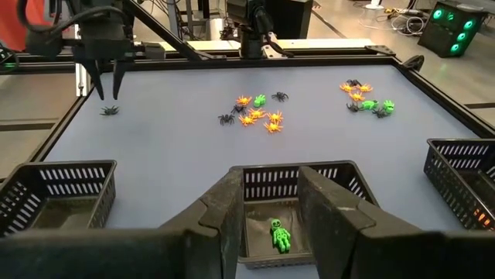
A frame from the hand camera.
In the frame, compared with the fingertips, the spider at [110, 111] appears higher.
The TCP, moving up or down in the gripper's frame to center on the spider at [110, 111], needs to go 2.4 inches down.
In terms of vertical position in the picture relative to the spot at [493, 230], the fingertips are further up.
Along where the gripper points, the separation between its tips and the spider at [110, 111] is 13.8 inches.
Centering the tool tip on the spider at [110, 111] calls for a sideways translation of 10.3 inches to the left.
